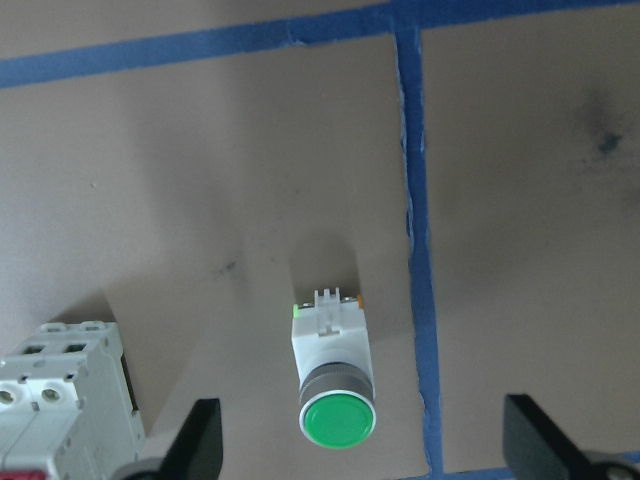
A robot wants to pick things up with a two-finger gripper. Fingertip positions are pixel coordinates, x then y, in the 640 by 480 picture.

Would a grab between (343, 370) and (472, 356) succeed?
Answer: No

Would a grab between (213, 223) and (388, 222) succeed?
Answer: No

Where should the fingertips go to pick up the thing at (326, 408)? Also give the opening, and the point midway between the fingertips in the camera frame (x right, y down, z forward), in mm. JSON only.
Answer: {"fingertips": [[268, 363], [397, 354]], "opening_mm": 52, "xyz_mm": [3, 49, 186]}

